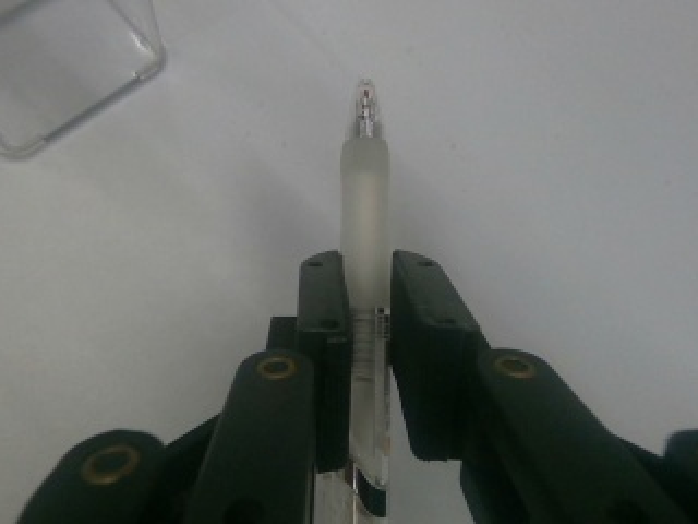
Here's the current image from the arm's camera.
The estimated depth of the point at 624,112 from the camera is 185 mm.
The point at 566,365 has a depth from the camera of 153 mm.
Of the point at 62,219 and the point at 402,363, the one with the larger depth is the point at 62,219.
The point at 552,99 sits 179 mm from the camera.
The image puts the point at 273,304 at a depth of 137 mm.
Looking through the camera, the point at 107,356 is about 124 mm away.
